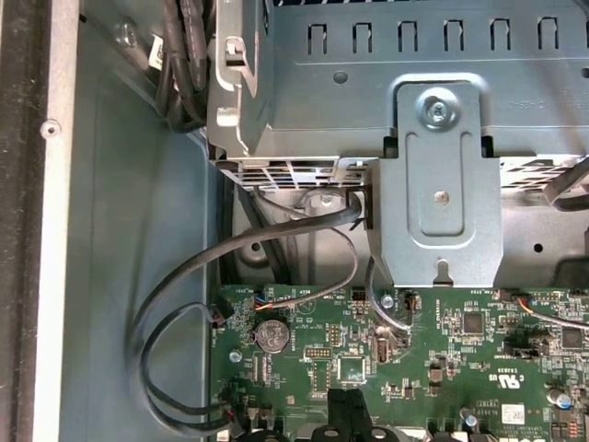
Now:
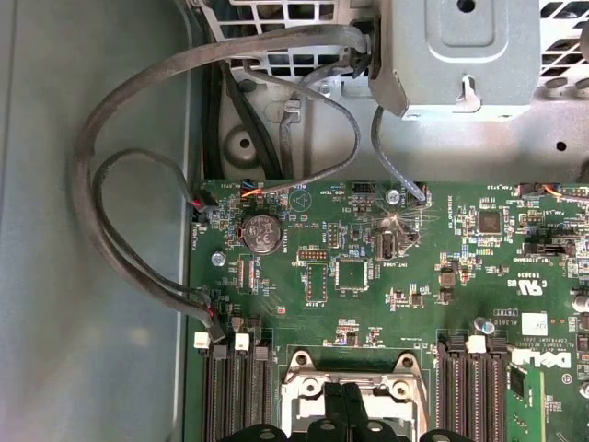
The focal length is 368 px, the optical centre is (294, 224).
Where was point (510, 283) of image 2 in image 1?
[491, 377]
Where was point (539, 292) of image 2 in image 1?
[517, 385]
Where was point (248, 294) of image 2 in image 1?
[262, 386]
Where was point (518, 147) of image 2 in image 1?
hidden
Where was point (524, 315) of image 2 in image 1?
[503, 406]
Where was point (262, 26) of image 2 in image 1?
[272, 175]
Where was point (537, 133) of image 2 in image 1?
[516, 236]
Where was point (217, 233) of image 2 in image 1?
[234, 333]
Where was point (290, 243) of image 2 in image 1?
[297, 342]
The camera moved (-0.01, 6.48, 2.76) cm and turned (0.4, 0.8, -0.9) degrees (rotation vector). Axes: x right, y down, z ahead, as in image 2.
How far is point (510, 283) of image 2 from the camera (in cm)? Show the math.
Match in image 1: (491, 377)
Lens distortion: small
Without the rotation = (491, 377) rotated by (-0.4, -0.8, 0.9) degrees = (483, 382)
Disparity in y = 382 − 283 = 99 px
Pixels from centre = 382 − 224 = 158 px
Depth = (focal length × move down − pixels from centre × move ahead) / disparity = (368 × 6.48 − 158 × 2.76) / 99 = (2384.64 − 436.08) / 99 = 1948.56 / 99 = 19.7 cm
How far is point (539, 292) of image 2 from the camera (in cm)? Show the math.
Match in image 1: (517, 385)
Lens distortion: small
Without the rotation = (517, 385) rotated by (-0.4, -0.8, 0.9) degrees = (508, 390)
Disparity in y = 390 − 292 = 98 px
Pixels from centre = 390 − 224 = 166 px
Depth = (focal length × move down − pixels from centre × move ahead) / disparity = (368 × 6.48 − 166 × 2.76) / 98 = (2384.64 − 458.16) / 98 = 1926.48 / 98 = 19.7 cm
